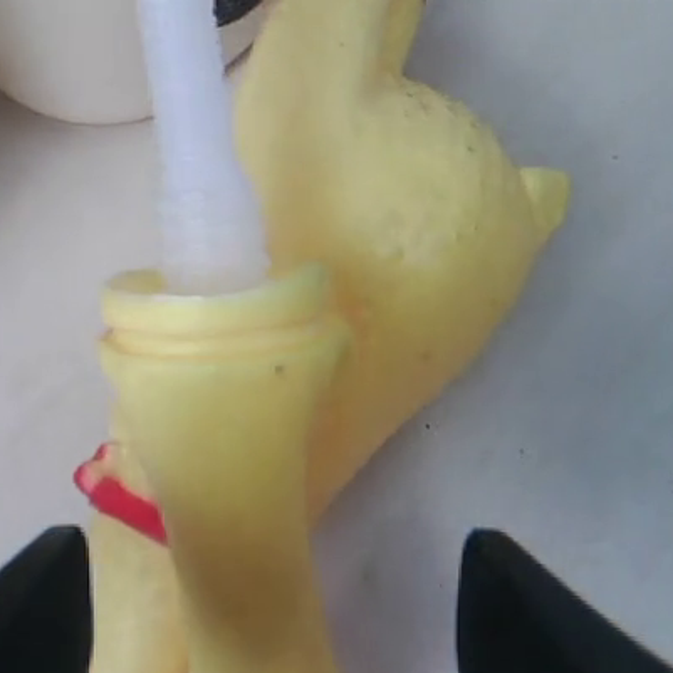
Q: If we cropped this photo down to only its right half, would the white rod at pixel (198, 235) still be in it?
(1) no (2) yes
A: 1
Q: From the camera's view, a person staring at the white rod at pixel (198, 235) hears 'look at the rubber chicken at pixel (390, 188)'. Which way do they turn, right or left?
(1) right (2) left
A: 1
